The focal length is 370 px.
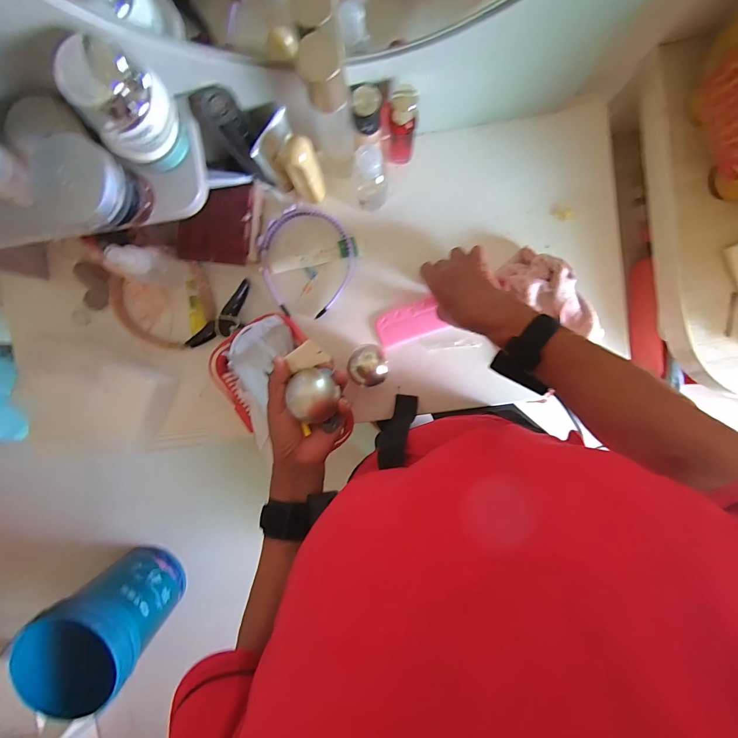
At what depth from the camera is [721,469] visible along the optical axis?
0.820 ft

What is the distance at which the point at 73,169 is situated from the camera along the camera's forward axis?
12.38 inches

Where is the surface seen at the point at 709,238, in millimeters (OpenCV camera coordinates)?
(412, -158, 448)

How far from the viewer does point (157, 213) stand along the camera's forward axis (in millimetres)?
392

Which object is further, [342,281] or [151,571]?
[151,571]

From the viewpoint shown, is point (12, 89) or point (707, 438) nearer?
point (707, 438)

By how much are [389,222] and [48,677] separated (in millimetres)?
1432

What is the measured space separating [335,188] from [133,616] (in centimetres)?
126.2

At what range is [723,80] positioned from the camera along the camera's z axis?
35.2 centimetres

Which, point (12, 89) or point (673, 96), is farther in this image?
point (673, 96)

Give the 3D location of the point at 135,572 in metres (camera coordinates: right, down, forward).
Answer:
(-0.744, 0.650, 1.180)

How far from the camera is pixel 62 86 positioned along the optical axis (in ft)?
0.933

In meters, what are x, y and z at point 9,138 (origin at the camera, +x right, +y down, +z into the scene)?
(-0.341, -0.218, 0.350)

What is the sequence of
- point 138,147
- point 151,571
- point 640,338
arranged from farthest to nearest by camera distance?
point 151,571
point 640,338
point 138,147

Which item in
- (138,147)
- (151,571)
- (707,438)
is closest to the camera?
(707,438)

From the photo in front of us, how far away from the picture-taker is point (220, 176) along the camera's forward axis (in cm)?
45.0

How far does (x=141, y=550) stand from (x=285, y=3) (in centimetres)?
154.5

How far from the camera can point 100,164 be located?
32.0 cm

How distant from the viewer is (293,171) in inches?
16.32

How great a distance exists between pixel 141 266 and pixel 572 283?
20.68 inches

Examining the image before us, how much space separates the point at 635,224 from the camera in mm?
590

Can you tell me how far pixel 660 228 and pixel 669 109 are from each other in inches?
5.25

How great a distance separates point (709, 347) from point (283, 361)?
0.520 metres
